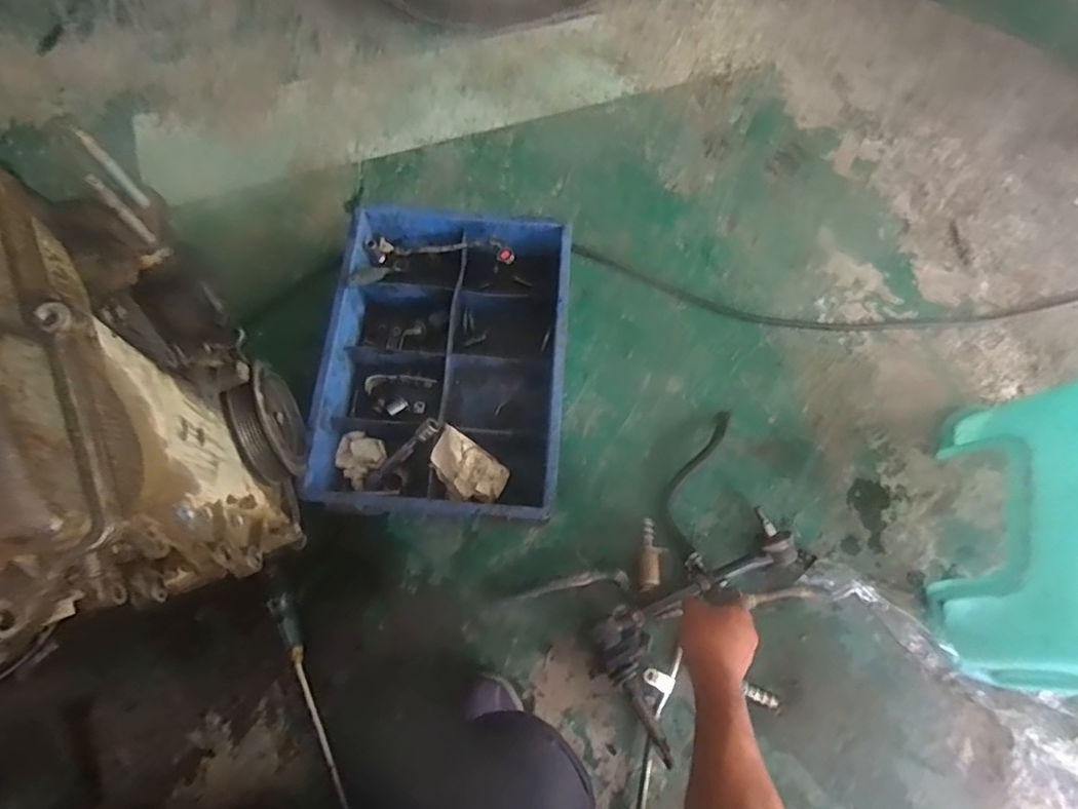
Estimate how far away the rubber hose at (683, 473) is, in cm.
82.3
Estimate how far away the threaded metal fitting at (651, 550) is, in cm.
78.6
